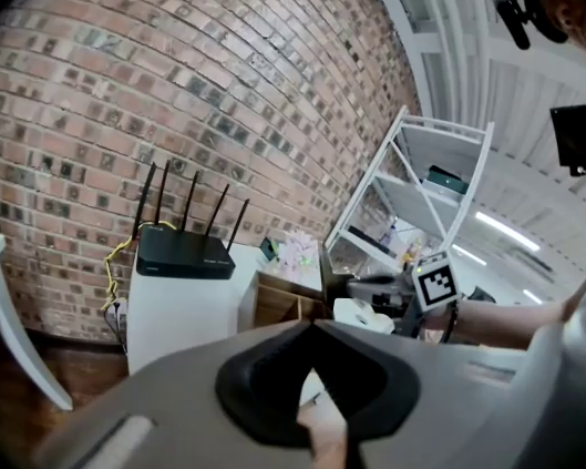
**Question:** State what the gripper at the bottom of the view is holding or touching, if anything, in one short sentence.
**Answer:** It doesn't appear to be holding any object, though what looks like a fingertip is visible by its black jaws.

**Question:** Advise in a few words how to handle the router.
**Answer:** Lift by the body, not the antennas.

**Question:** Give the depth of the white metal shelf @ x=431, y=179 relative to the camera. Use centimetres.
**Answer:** Roughly 73.8 cm from the viewpoint.

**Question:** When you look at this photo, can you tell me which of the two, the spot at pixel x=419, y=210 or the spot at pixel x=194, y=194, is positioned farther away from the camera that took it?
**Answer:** Probably the spot at pixel x=419, y=210.

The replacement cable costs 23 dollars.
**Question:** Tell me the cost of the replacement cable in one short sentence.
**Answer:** The replacement cable costs 23 dollars.

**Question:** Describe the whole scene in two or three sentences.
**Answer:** A black router with several upright antennas sits on a white surface against a brick wall, with a yellow cable beside it. To the right are an open brown box, a person's arm near a device with a black-and-white square marker, and a white shelving unit. The black jaws of a gripper fill the bottom of the view.

